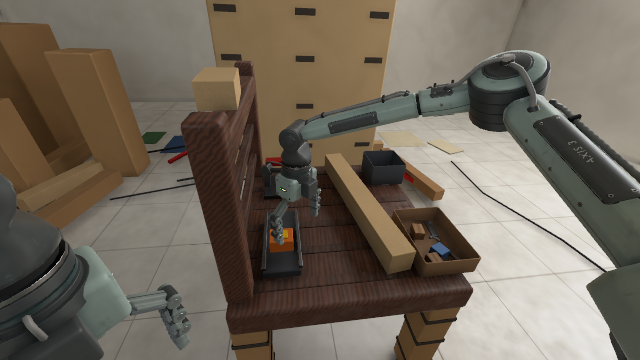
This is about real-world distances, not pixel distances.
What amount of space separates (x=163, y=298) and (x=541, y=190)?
2.570 m

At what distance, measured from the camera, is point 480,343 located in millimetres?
1023

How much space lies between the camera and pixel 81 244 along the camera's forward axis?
4.510ft

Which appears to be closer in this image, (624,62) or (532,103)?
(532,103)

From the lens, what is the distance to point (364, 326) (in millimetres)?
1063

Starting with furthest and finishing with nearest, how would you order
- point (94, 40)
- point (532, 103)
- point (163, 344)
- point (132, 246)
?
point (94, 40)
point (132, 246)
point (163, 344)
point (532, 103)

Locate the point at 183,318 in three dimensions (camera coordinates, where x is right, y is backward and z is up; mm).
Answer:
(-145, -272, -147)

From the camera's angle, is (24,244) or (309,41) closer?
(24,244)

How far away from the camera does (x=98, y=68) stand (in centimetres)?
155.9

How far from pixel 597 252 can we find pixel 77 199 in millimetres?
2988

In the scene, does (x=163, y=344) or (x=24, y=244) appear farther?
(x=163, y=344)

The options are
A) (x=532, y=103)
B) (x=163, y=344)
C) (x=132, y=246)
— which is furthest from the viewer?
(x=132, y=246)

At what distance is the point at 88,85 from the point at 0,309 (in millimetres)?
2024

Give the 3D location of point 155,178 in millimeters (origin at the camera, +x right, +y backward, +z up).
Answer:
(-1244, -1943, 11)

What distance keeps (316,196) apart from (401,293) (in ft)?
1.052

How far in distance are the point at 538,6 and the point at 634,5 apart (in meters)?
1.085

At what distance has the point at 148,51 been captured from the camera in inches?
127.94

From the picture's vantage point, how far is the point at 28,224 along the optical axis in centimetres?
14.6

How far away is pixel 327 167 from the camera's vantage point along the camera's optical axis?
1.097m

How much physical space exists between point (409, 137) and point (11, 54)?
130.22 inches

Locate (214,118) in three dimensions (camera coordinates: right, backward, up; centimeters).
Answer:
(-15.6, -38.1, 9.1)

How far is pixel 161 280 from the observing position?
1209mm

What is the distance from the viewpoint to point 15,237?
13.4 centimetres
